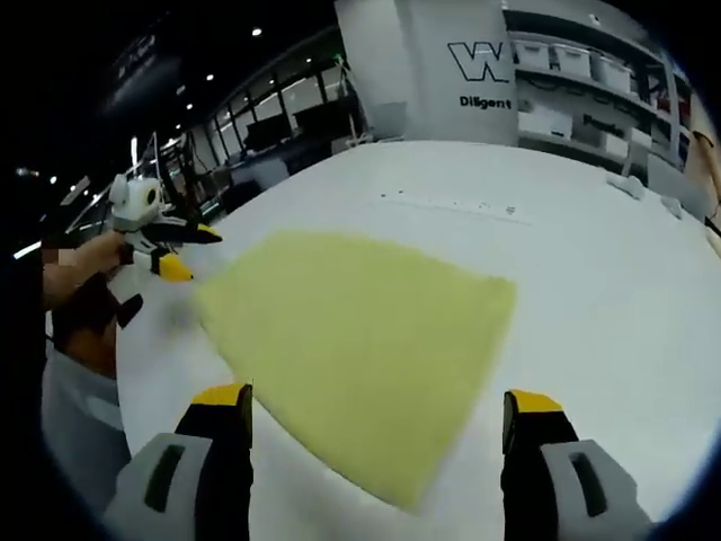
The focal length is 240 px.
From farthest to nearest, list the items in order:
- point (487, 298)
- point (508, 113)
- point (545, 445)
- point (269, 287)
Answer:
point (508, 113)
point (269, 287)
point (487, 298)
point (545, 445)

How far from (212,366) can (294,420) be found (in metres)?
0.122

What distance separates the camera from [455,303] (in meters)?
0.203

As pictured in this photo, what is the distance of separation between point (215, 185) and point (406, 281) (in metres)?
4.959

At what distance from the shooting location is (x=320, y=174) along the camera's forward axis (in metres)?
0.677

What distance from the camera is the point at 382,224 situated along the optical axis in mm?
343

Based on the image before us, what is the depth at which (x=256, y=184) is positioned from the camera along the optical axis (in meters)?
2.133

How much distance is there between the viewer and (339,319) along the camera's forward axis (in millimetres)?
216

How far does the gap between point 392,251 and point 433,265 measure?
5.5 centimetres

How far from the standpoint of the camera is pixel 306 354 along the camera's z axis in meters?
0.194

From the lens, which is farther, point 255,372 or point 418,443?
point 255,372

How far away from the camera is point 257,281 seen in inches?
11.45

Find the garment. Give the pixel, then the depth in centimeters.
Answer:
[361,338], 19.6 centimeters

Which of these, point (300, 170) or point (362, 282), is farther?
point (300, 170)

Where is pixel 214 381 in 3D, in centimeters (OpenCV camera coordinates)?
(-15.9, 9.9, 18.4)

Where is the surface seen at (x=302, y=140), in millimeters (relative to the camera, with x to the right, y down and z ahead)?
(-778, -1552, 2184)

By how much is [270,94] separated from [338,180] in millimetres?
4401

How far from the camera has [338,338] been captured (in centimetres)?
20.0
